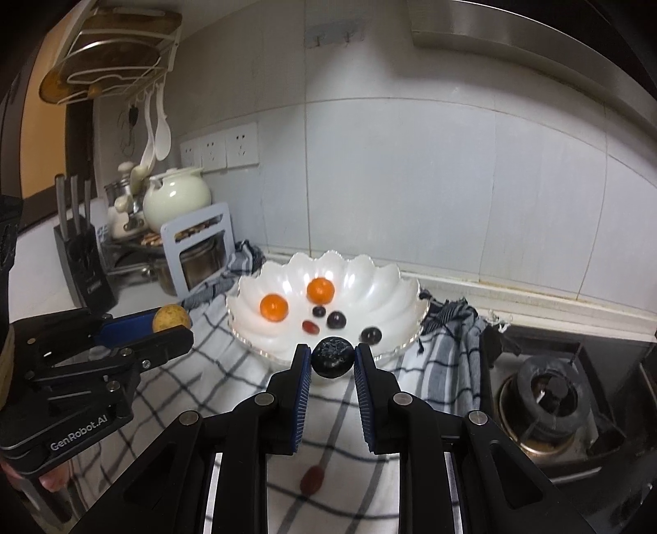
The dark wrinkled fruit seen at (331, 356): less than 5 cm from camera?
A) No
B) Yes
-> A)
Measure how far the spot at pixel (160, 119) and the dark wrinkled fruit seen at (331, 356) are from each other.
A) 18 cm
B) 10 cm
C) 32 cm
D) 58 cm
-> D)
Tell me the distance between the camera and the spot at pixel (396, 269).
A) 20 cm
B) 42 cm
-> B)
